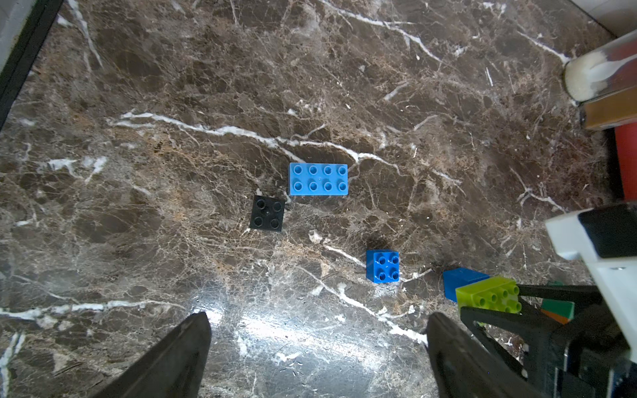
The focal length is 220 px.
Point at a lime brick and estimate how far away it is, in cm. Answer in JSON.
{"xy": [492, 293], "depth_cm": 22.7}
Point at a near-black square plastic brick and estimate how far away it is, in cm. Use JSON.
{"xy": [268, 208], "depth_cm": 22.4}
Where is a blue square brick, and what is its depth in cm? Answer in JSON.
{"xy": [461, 277], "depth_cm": 26.7}
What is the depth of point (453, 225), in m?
0.297
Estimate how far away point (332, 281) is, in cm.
25.7
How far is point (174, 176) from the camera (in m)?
0.224
